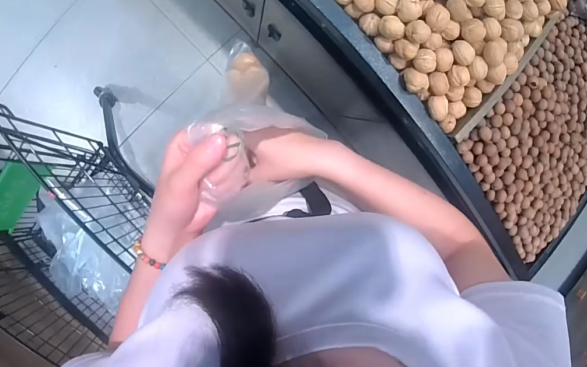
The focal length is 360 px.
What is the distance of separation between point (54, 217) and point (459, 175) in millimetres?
953

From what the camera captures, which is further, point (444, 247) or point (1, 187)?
point (1, 187)

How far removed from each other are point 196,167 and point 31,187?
74.8cm

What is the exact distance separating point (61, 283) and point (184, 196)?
2.662 ft

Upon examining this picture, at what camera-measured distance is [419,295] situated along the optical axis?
22.7cm

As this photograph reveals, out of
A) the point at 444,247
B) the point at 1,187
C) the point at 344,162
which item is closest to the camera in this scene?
the point at 444,247

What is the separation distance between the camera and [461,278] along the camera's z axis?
1.255 ft

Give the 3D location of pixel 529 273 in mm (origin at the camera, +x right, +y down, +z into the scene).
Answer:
(501, 203, 623)

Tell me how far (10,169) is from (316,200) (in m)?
0.669

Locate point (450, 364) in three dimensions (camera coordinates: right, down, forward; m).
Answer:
(0.101, 0.114, 0.189)

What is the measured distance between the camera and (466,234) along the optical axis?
1.213ft

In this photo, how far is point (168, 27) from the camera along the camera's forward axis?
118.6cm

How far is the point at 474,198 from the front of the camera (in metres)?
0.570

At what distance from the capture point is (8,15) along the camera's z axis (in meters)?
0.991

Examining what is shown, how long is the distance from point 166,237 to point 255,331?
147 millimetres

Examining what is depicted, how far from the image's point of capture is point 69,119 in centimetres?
120.5

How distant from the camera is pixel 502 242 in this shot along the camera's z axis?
1.962ft

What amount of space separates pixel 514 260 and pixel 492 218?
13.0 centimetres

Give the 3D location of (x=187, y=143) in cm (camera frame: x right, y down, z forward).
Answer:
(-7.9, -3.0, 25.9)

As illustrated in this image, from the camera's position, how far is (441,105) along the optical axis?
506 millimetres

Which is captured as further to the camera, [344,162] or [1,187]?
[1,187]

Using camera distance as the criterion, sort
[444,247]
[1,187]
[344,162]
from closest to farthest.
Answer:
[444,247] < [344,162] < [1,187]
